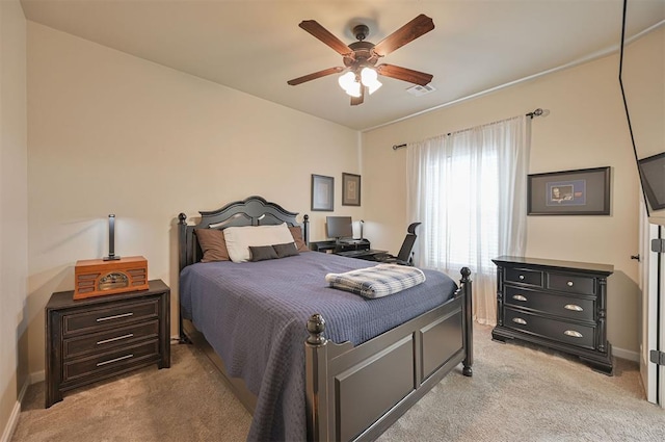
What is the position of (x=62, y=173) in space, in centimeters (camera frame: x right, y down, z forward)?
(-225, -40, 237)

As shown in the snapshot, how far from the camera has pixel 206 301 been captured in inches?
85.8

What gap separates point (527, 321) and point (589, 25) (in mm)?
2551

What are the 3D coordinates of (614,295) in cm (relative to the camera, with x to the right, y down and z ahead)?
(259, 69, 260)

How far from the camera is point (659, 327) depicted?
6.37 feet

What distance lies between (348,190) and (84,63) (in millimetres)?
3422

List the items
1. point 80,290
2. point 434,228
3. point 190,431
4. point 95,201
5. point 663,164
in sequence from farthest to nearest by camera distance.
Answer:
point 434,228 > point 95,201 > point 80,290 > point 190,431 > point 663,164

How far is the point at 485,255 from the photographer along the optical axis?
11.2 ft

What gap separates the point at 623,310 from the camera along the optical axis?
2557mm

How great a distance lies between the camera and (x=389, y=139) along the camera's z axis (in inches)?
179

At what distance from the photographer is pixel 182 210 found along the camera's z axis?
118 inches

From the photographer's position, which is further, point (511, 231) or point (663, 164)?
point (511, 231)

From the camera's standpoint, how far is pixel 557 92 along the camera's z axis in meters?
2.91

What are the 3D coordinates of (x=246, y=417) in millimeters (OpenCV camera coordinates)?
(-540, 1237, 1789)

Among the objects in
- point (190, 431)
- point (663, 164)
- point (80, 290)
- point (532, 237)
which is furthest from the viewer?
point (532, 237)

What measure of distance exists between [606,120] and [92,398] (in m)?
4.78

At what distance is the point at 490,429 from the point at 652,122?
1944 mm

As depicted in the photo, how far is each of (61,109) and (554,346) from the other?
4736mm

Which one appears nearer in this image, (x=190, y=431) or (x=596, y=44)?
(x=190, y=431)

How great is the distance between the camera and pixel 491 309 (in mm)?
3357

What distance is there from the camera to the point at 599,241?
2.68m

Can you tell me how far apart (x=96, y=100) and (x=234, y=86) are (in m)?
1.33

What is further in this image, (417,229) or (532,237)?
(417,229)
